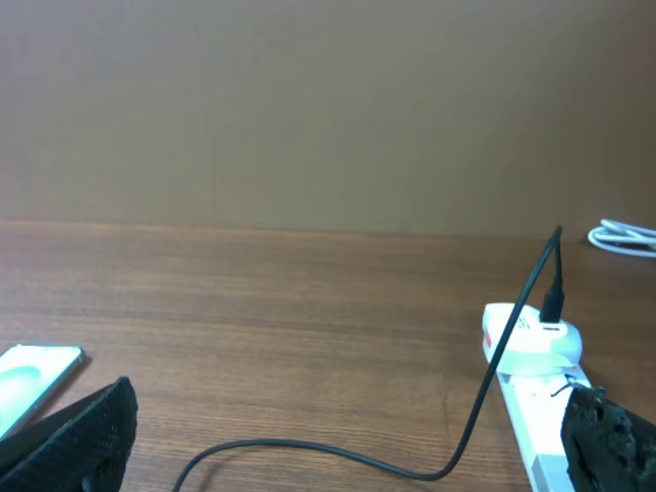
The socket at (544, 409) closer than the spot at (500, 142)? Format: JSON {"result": true}
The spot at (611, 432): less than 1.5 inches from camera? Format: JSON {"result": false}
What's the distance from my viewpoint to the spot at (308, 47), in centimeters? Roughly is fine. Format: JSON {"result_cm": 54}
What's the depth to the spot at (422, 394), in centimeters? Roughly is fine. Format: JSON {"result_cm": 35}
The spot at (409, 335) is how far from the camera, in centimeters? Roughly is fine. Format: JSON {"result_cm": 42}
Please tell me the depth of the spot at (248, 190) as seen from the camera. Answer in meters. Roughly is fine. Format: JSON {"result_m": 0.63}
